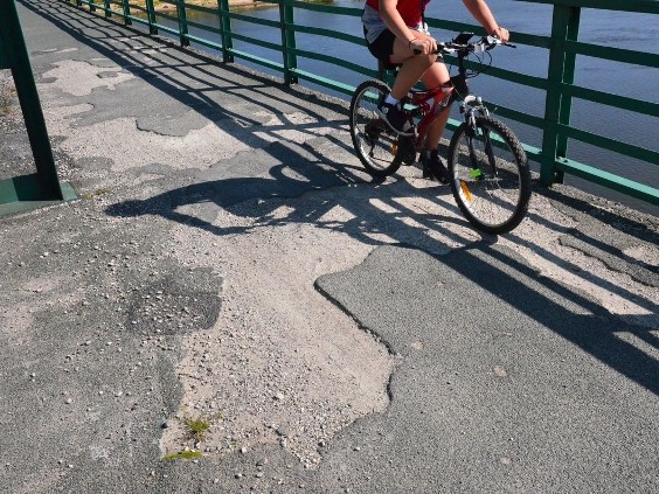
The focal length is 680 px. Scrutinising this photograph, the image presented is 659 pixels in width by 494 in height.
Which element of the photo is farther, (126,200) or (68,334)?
(126,200)

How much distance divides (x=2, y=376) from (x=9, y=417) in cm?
38

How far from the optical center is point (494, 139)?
470 cm

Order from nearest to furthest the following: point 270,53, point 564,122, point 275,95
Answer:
point 564,122, point 275,95, point 270,53

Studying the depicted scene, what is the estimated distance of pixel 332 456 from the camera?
9.38ft

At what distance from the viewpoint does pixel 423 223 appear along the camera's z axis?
4.98 meters

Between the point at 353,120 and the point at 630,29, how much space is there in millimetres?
9413

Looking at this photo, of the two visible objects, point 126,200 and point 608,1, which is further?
point 126,200

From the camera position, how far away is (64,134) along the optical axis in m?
7.75

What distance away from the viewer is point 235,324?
12.6 ft

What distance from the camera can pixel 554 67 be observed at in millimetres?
5235

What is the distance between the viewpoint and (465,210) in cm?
492

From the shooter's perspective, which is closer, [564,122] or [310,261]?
[310,261]

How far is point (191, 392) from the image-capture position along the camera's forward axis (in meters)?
3.30

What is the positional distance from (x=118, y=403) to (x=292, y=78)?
707cm

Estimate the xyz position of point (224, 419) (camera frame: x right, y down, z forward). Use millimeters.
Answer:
(-478, 791, 3102)

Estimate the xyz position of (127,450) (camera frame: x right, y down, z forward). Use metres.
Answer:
(-0.88, 0.88, 2.95)

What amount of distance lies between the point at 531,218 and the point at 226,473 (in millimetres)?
3122

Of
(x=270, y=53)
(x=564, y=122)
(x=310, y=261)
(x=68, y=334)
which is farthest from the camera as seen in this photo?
(x=270, y=53)

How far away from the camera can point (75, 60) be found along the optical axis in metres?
12.7

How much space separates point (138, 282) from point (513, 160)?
8.65ft

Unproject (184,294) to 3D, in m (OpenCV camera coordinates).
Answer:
(-0.89, 0.29, 4.16)

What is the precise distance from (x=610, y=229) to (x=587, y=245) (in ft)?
1.10
